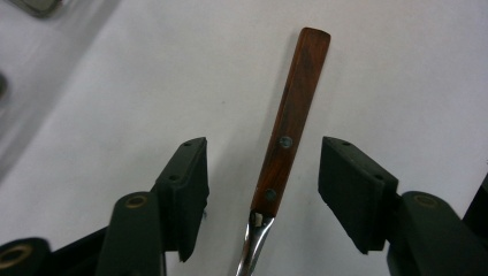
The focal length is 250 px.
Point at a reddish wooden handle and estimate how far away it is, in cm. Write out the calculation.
Pixel: (314, 39)
Opposite edges: (262, 213), (317, 30)
Apparent span = sqrt((317 - 262)^2 + (213 - 30)^2) = 191 px
Actual span: about 9.6 cm
Depth = focal length * actual span / apparent span = 250 * 9.6 / 191 = 12.6 cm
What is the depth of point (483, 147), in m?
0.138
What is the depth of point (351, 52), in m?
0.138
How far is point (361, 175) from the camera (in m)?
0.074
